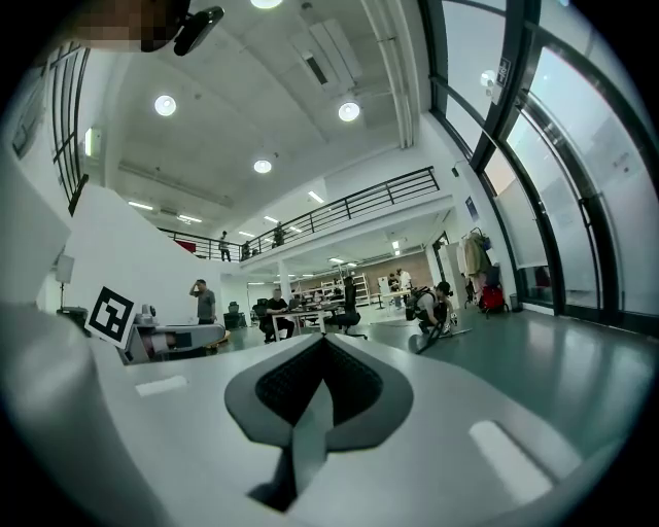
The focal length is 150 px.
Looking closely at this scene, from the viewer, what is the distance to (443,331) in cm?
195.0

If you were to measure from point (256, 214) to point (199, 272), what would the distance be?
356.0 centimetres

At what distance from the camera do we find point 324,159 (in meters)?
4.59

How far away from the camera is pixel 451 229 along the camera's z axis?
351.9cm

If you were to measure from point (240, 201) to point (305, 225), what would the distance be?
3771 millimetres

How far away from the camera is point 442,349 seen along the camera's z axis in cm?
148.2

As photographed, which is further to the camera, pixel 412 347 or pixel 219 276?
pixel 219 276

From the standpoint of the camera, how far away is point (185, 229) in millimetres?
6833

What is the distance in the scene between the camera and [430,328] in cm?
227.9

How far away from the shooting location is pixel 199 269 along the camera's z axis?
3.29m

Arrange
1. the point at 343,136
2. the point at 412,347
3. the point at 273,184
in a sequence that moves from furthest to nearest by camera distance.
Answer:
1. the point at 273,184
2. the point at 343,136
3. the point at 412,347

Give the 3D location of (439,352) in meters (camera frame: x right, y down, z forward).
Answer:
(1.305, 1.100, 1.440)

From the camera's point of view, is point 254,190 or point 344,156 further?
point 254,190

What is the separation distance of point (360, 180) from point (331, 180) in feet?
3.39

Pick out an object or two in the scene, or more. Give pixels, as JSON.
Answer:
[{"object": "vacuum cleaner", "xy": [493, 301]}]

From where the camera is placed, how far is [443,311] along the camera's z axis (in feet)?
6.80

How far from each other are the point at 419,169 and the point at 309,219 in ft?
11.73

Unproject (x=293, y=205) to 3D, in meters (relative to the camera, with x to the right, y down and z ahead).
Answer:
(-1.586, -2.502, 6.893)
